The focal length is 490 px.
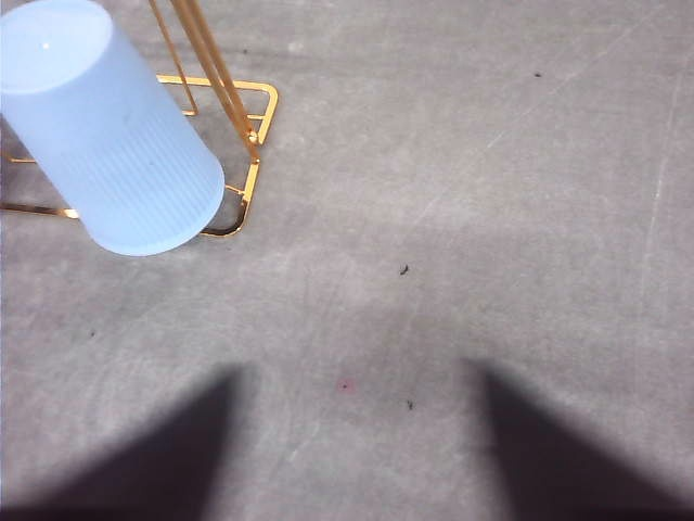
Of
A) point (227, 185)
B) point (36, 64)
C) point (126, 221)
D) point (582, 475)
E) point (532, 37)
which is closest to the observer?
point (582, 475)

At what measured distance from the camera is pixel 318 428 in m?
0.267

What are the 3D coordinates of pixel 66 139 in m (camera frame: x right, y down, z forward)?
(-0.121, -0.050, 0.207)

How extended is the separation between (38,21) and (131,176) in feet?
0.232

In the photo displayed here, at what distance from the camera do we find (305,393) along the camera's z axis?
10.87 inches

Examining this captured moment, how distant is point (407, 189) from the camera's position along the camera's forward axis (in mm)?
327

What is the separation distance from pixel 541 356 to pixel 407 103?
198mm

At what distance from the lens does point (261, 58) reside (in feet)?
1.271

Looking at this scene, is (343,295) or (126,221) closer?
(126,221)

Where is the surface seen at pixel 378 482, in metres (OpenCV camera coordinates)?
(0.012, 0.115, 0.254)

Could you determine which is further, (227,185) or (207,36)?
(227,185)

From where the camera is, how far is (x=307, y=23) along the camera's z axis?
0.400 metres

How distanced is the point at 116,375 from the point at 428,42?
1.048 ft

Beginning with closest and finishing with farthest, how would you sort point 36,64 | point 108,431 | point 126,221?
point 36,64 < point 126,221 < point 108,431

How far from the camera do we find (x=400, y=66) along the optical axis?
373mm

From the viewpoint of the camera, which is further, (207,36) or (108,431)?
(108,431)

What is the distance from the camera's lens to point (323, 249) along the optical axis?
0.313 meters

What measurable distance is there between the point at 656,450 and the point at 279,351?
8.11 inches

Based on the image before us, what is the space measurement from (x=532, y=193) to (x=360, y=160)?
0.382 feet

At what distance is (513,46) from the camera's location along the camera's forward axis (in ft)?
1.223

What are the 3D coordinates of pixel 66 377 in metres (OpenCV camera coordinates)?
(-0.170, 0.069, 0.290)

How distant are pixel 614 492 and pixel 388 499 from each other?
20.4 centimetres

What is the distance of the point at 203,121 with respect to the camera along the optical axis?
365 mm
